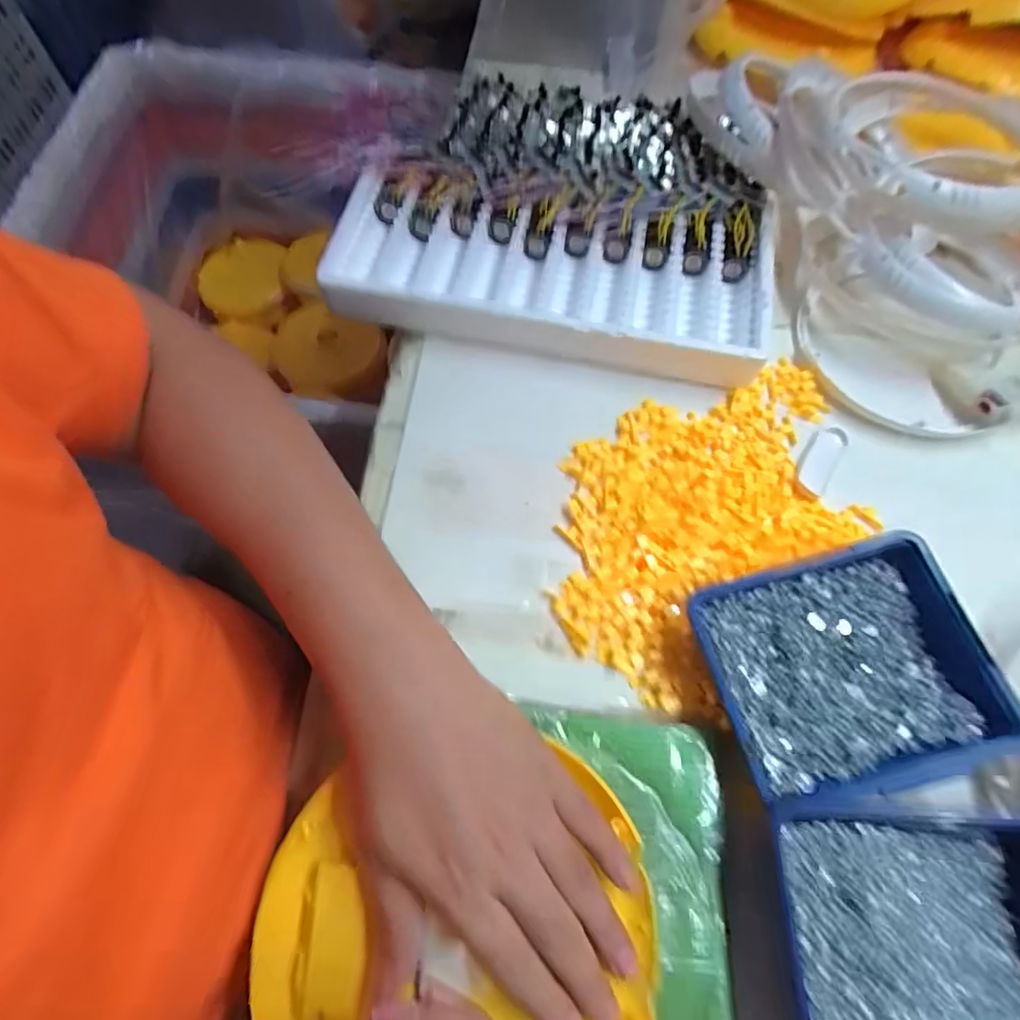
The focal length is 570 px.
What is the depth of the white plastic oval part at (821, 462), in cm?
40.5
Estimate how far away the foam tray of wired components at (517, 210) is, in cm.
47.4
